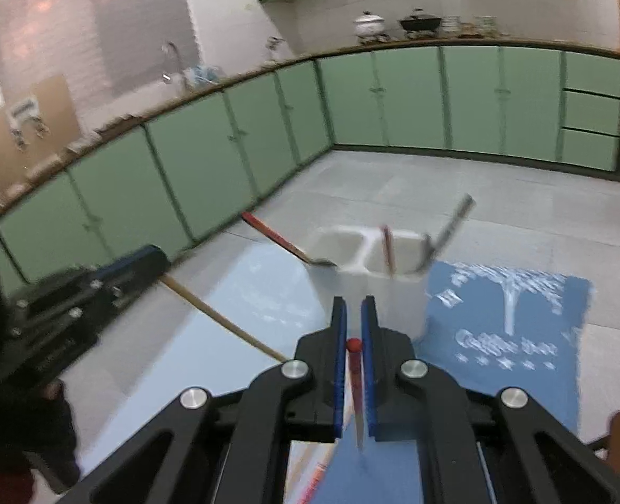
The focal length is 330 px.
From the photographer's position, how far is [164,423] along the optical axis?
0.067m

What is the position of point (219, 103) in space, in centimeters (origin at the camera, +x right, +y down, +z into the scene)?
(-51.5, -78.7, 157.5)

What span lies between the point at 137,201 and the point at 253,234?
657 mm

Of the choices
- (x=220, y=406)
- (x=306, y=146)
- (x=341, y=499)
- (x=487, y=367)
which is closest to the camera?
(x=220, y=406)

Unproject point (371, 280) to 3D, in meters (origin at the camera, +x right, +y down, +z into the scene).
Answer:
(0.066, 0.032, 0.346)

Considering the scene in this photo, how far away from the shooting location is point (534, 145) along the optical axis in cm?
150.2

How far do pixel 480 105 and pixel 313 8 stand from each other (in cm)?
179.3

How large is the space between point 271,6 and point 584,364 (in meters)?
3.166

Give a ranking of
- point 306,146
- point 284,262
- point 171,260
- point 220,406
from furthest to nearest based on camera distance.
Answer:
point 306,146 → point 171,260 → point 284,262 → point 220,406

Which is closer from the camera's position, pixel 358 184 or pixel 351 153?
pixel 358 184

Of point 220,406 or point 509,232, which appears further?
point 509,232

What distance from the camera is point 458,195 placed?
61.27 inches

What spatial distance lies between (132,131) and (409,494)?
5.294ft

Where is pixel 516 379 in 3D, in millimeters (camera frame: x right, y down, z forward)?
(235, 156, 301)

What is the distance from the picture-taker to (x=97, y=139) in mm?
1188

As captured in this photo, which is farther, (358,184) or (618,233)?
(358,184)

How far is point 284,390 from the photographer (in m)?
0.080

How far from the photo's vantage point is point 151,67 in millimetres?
1679

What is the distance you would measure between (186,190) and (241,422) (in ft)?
5.577

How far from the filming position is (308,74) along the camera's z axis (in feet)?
6.781

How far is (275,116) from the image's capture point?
1930mm

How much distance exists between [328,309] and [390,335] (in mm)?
332

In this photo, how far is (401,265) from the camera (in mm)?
379
